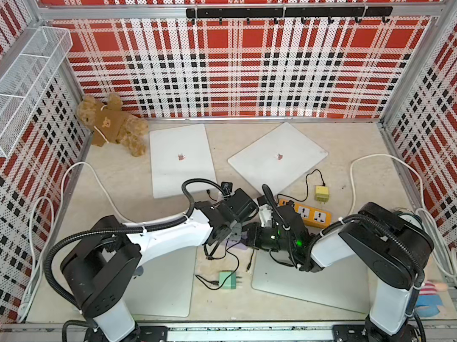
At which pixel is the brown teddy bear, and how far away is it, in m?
(108, 122), 1.115 m
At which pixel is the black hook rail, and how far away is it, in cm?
(275, 13), 90.0 cm
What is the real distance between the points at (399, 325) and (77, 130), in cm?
116.4
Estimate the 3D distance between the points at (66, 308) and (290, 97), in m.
1.00
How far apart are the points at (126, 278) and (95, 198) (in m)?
0.64
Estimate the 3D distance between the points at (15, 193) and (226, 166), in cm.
62.6
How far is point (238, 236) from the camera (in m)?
0.80
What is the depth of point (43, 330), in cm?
78.3
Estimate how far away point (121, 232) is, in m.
0.48
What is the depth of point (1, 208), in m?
0.78
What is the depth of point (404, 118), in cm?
116.9
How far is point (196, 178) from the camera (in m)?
0.78
